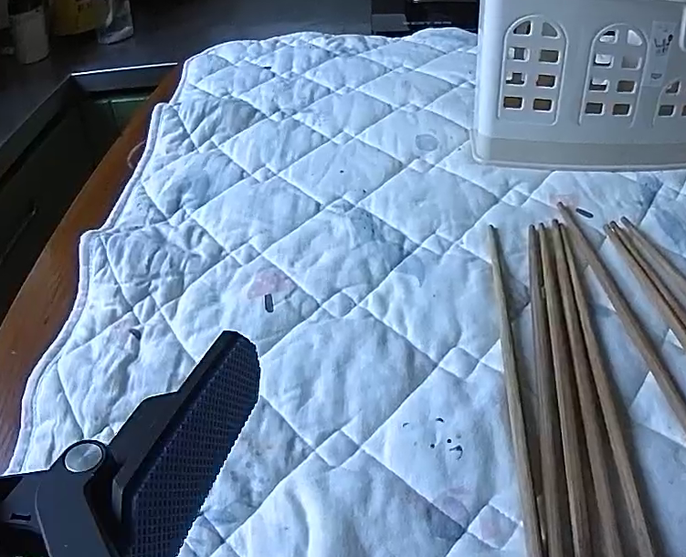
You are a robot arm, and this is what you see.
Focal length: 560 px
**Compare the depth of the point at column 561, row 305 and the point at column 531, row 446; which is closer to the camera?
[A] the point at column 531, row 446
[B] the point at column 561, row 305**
A

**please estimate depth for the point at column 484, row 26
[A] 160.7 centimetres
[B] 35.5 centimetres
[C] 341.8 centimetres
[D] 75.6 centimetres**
B

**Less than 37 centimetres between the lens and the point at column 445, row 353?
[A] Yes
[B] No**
A

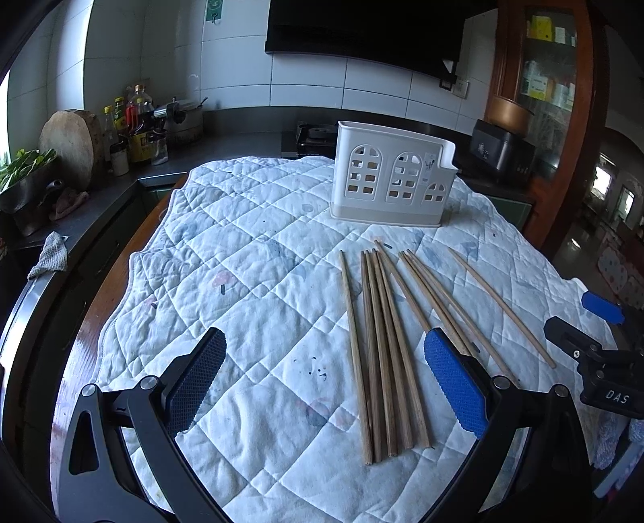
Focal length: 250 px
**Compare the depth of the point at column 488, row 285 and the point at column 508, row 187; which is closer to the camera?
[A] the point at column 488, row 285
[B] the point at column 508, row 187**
A

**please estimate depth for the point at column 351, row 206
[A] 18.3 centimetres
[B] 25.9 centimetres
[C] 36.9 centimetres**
C

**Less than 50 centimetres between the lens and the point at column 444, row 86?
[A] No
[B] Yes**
A

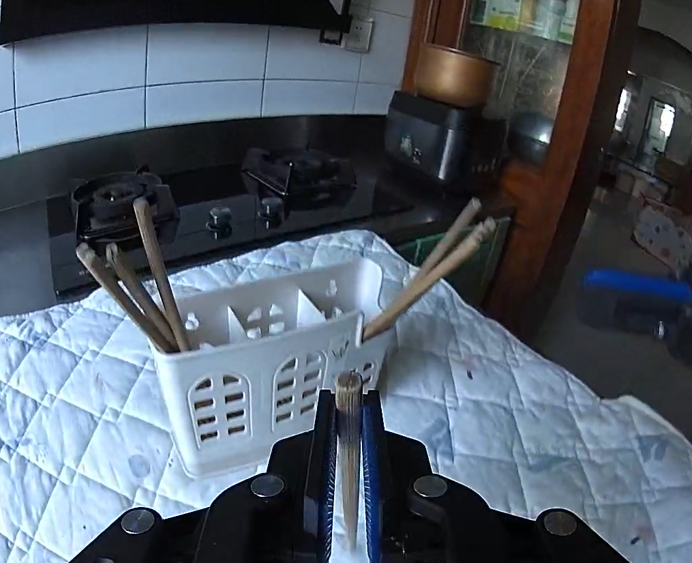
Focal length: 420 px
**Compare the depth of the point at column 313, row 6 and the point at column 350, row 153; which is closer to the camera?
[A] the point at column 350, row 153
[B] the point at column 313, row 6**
B

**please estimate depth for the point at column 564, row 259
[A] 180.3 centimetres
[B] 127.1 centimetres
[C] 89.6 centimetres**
B

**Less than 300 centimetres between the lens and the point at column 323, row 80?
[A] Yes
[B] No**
A

